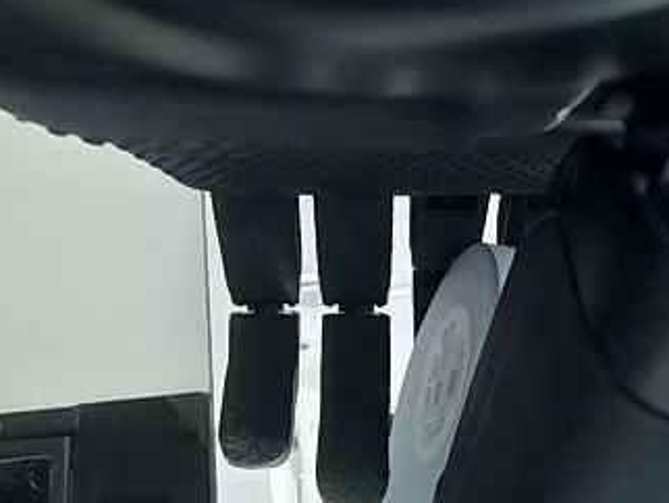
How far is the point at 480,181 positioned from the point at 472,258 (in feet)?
0.06

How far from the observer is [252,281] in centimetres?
14.6

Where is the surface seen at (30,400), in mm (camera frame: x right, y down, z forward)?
(-244, 122, 538)

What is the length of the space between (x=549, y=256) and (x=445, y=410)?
0.155 feet

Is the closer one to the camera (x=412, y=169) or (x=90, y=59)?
(x=90, y=59)

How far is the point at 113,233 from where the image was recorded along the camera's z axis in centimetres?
59.8

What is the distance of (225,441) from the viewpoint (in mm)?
143

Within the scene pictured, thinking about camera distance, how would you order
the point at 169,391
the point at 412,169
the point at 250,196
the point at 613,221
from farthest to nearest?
the point at 169,391, the point at 250,196, the point at 412,169, the point at 613,221

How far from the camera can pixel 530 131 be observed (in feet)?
0.21

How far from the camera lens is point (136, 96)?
0.06 metres

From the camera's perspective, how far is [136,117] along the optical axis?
6.6 centimetres

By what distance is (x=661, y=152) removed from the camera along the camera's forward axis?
0.171 ft

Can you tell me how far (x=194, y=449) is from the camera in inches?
19.34

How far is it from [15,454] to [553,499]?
549 mm

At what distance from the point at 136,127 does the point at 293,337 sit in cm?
8.7

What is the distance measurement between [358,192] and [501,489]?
0.06 metres

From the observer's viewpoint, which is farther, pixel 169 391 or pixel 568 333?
pixel 169 391

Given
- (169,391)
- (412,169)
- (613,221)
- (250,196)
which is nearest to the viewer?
(613,221)

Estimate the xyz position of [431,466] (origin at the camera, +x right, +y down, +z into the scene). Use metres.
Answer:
(0.016, 0.036, 0.103)

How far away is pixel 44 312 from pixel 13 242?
75 mm

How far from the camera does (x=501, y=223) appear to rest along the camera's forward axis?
0.424 ft

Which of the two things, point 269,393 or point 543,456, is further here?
point 269,393

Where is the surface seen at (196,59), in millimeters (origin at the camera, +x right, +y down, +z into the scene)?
(-11, -16, 58)
